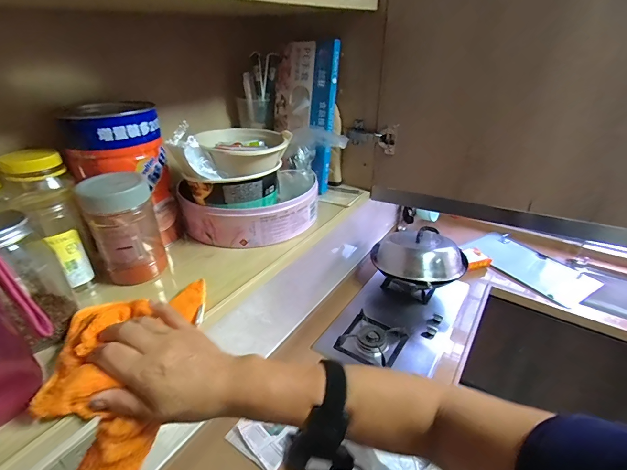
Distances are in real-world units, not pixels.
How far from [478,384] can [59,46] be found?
9.285 feet

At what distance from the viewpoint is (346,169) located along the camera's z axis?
74.6 centimetres

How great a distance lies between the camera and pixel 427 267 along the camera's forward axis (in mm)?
1406

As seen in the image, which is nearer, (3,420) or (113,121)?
(3,420)

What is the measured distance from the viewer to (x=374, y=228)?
2.029 meters

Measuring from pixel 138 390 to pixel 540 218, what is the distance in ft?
2.165

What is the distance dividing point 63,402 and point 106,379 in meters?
0.034

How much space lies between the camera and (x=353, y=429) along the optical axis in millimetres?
316

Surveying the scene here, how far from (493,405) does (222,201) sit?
40.9 cm

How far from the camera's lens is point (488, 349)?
7.578 ft

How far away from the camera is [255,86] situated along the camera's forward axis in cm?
67.1

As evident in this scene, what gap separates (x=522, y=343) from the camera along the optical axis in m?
2.171

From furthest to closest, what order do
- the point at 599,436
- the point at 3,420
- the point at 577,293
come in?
the point at 577,293 > the point at 3,420 > the point at 599,436

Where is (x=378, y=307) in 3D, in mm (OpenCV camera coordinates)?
(308, 347, 1580)

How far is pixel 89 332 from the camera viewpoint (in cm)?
33.4

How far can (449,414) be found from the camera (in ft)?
0.966

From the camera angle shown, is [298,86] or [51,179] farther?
[298,86]

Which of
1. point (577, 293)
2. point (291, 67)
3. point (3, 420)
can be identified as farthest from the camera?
point (577, 293)

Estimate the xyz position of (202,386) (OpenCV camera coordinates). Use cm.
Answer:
(-10.2, 13.9, 30.5)

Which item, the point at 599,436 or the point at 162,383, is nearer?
the point at 599,436

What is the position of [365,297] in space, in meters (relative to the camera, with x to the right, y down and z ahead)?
(0.249, 0.297, 1.579)

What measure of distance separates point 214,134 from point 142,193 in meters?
0.192

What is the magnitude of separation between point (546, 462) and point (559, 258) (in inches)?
81.69
